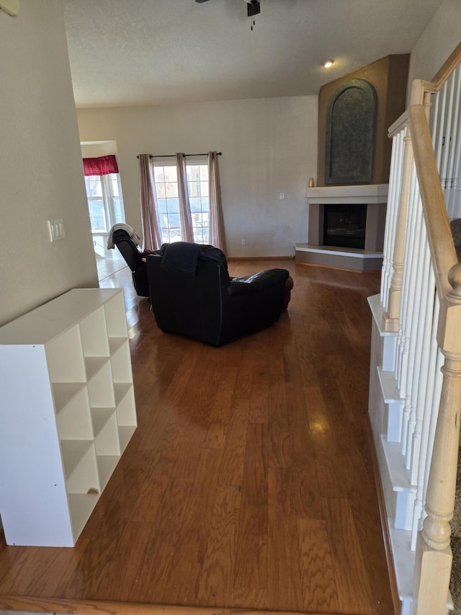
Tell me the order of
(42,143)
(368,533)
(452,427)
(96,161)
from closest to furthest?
(452,427) → (368,533) → (42,143) → (96,161)

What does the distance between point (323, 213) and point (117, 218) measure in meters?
4.22

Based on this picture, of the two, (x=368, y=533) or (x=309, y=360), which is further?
(x=309, y=360)

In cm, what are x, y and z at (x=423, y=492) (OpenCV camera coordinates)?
(56, 53, 117)

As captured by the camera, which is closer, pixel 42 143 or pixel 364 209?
pixel 42 143

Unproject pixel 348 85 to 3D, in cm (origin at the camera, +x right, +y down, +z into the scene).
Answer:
(175, -331, 602)

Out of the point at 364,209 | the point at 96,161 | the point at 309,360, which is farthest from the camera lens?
the point at 96,161

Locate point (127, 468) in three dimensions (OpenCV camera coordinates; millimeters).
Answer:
(-518, 806, 2025)

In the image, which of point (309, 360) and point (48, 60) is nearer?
point (48, 60)

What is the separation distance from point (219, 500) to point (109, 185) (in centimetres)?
761

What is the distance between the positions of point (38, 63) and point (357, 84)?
523cm

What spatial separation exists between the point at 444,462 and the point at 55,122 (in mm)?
2283

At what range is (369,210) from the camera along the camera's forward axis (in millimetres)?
6219

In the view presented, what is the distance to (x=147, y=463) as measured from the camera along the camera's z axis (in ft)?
6.72

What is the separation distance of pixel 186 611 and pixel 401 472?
2.76 ft

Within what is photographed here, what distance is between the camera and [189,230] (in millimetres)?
7609

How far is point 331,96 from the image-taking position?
635 cm

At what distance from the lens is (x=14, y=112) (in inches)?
69.4

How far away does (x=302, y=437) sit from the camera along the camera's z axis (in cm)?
221

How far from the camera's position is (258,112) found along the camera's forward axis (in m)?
7.13

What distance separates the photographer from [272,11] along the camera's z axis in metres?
3.85

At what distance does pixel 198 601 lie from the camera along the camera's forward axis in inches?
52.8

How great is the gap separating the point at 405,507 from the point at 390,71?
5874 mm
